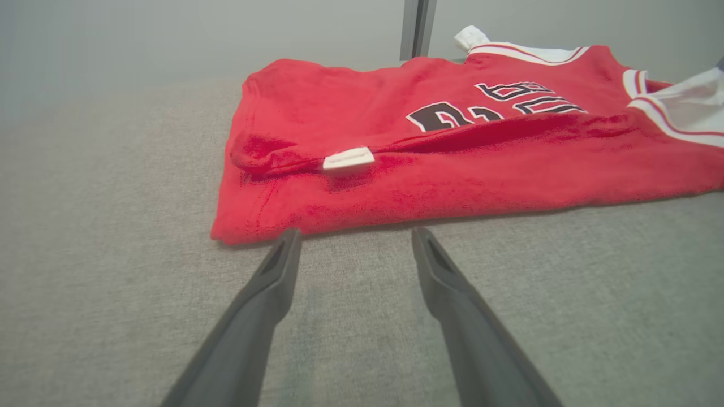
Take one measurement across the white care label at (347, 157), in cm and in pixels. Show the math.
True span ≈ 2.5 cm
Endpoints: (323, 162), (371, 154)
Span in pixels = √((371 − 323)² + (162 − 154)²) = 49 px
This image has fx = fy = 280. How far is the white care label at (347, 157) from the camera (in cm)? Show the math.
Depth = focal length × true span ÷ span in pixels = 280 × 2.5 ÷ 49 = 14.3 cm
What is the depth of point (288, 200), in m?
0.145
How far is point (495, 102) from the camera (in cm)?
22.3
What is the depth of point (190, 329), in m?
0.117
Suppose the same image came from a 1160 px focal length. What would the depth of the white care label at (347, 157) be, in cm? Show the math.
Depth = focal length × true span ÷ span in pixels = 1160 × 2.5 ÷ 49 = 59.2 cm
